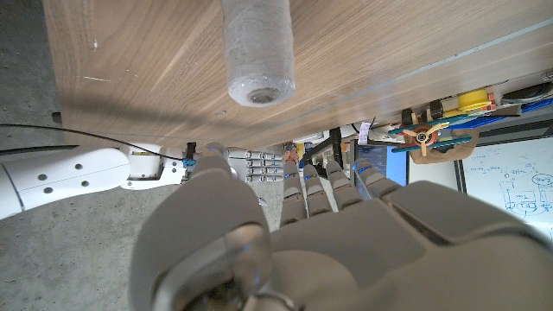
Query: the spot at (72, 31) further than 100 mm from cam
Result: Yes
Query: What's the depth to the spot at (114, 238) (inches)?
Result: 27.5 in
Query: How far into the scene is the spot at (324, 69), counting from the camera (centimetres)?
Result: 32.0 cm
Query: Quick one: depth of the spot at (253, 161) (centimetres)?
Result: 52.8 cm
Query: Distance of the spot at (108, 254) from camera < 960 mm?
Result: Yes
